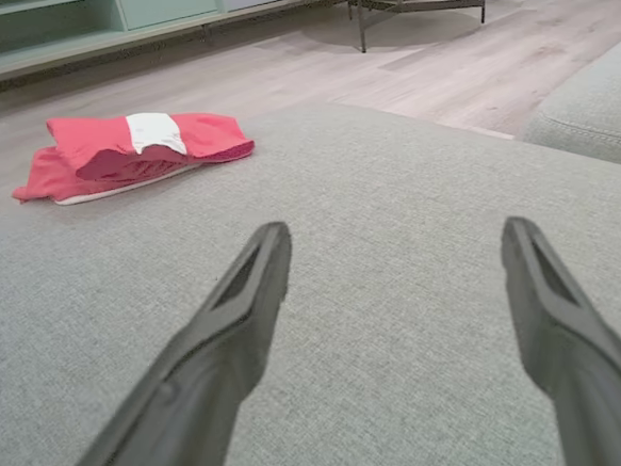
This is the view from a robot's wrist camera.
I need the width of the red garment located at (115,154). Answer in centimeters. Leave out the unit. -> 5.8
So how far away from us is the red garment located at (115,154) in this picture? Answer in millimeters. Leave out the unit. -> 385
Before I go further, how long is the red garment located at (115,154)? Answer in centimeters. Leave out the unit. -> 18.3
